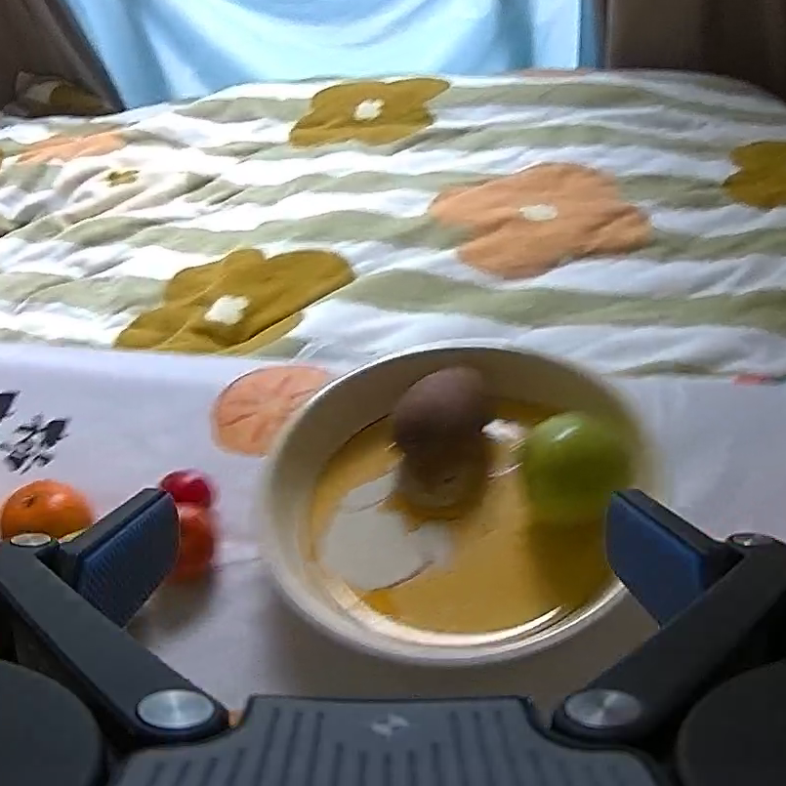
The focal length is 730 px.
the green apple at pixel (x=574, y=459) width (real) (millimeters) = 52
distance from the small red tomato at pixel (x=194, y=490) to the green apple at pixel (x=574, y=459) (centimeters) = 20.1
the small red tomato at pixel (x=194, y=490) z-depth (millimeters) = 380
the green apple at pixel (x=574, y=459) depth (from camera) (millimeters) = 320
